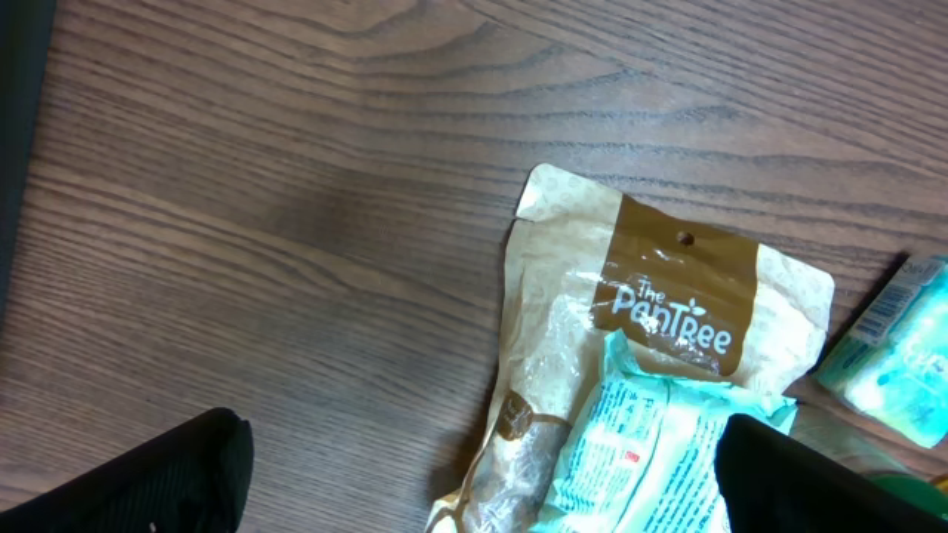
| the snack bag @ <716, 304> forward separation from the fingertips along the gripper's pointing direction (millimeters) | 110 |
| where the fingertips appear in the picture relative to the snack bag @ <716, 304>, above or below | below |
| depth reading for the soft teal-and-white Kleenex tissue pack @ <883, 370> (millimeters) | 211 |
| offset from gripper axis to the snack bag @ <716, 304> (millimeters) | 106 right, then 34 down |
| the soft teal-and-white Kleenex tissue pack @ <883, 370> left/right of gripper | right |
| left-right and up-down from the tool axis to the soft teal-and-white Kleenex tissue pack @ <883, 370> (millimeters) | 182 right, then 62 down |
